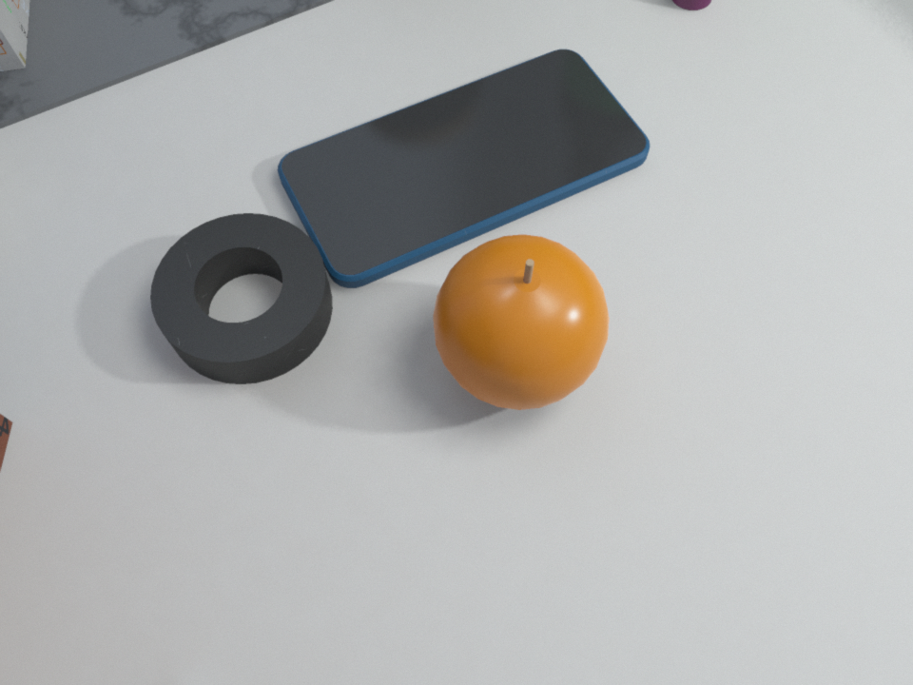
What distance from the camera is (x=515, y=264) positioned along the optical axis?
0.242 meters

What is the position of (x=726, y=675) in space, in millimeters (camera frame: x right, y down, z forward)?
(84, 104, 239)

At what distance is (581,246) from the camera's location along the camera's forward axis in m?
0.310

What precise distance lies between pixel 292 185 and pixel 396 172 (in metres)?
0.043

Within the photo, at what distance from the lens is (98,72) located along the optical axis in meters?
0.348

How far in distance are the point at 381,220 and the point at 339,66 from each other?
0.314 ft

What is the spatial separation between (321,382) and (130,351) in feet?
0.242

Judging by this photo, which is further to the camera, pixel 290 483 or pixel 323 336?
pixel 323 336

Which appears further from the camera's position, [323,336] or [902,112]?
[902,112]

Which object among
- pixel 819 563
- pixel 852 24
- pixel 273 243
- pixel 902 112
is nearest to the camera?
pixel 819 563

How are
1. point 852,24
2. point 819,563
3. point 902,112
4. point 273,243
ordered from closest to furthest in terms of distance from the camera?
point 819,563 → point 273,243 → point 902,112 → point 852,24

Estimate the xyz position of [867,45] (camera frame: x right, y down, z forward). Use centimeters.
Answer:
(19.4, -14.0, 36.2)

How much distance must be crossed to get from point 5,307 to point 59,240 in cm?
3.4

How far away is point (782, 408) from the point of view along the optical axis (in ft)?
0.916

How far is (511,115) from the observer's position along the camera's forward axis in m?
0.331

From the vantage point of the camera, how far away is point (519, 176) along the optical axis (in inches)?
12.44

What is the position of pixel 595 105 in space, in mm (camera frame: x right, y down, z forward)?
(60, -103, 333)

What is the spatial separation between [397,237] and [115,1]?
0.650ft

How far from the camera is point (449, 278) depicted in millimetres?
254

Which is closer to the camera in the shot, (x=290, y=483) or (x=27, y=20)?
(x=290, y=483)

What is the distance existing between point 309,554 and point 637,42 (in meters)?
0.272

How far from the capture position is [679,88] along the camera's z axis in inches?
13.74

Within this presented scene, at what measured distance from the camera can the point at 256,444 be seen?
27.2 centimetres
